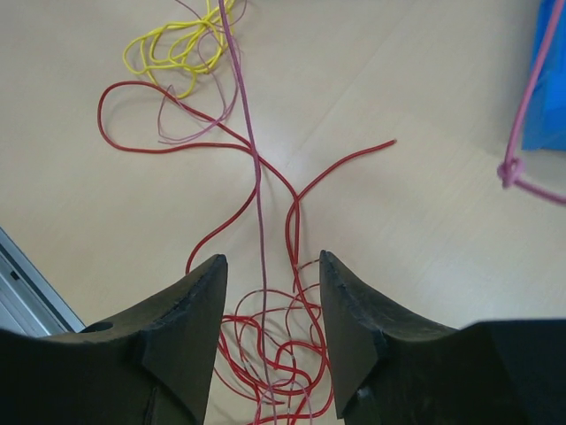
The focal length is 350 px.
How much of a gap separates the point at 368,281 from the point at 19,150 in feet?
1.25

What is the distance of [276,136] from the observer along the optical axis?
0.999ft

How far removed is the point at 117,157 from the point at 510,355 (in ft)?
1.20

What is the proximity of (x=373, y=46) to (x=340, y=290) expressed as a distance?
0.27m

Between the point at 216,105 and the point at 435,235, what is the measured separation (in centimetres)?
22.0

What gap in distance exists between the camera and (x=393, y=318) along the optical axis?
7.8 centimetres

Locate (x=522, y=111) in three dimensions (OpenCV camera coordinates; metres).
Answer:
(0.175, -0.077, 0.255)

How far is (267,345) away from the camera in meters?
0.28

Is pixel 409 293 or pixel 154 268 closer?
pixel 409 293

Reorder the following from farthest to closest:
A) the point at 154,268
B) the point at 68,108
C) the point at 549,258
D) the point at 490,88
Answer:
1. the point at 68,108
2. the point at 154,268
3. the point at 490,88
4. the point at 549,258

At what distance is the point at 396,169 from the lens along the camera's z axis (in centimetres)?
27.7

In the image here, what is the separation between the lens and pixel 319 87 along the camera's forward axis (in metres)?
0.30

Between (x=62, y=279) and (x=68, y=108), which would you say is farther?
(x=68, y=108)

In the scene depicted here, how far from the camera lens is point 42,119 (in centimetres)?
36.9

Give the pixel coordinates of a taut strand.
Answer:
(256, 204)

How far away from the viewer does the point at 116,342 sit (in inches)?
2.20

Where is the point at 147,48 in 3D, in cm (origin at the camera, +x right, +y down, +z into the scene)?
(-14.0, -17.0, 35.3)

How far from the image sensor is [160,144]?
12.99 inches
